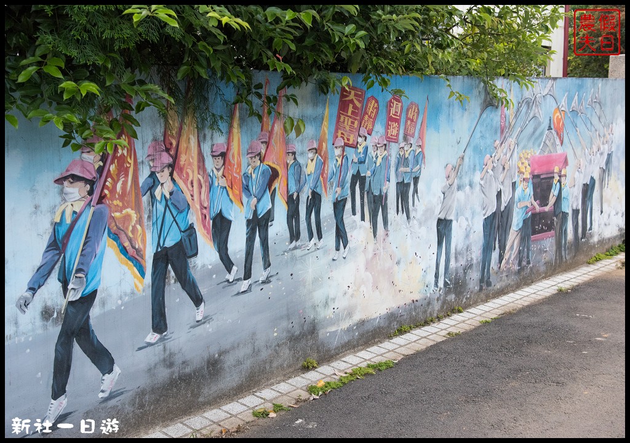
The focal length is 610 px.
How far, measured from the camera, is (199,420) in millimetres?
4469

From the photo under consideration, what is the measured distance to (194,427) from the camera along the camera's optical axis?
14.3 ft

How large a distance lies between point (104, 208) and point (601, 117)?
8.16 m

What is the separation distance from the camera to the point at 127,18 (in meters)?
3.43

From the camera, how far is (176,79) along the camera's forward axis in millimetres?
4141

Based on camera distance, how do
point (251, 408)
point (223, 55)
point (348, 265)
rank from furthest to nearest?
point (348, 265), point (251, 408), point (223, 55)

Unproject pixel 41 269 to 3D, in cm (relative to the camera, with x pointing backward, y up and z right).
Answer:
(-364, -28, -163)

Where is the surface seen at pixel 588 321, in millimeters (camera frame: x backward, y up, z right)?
(-6871, -1124, 3074)

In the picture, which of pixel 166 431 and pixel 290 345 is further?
pixel 290 345

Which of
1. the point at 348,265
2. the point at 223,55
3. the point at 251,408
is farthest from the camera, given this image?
the point at 348,265

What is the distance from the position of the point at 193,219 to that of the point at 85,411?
4.79 feet

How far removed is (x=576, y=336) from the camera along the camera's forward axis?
6414 mm

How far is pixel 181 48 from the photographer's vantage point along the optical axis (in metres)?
4.06

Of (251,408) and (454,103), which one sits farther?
(454,103)

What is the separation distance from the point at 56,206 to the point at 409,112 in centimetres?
363

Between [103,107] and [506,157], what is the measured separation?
5291 millimetres

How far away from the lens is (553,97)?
824 cm

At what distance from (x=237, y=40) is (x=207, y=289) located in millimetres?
1817

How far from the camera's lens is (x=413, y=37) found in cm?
549

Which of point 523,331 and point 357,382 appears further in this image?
point 523,331

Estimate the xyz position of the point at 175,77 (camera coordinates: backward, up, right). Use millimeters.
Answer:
(-4129, 970, -941)

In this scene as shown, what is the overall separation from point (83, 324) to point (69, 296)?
0.21 m

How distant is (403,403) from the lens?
484 cm
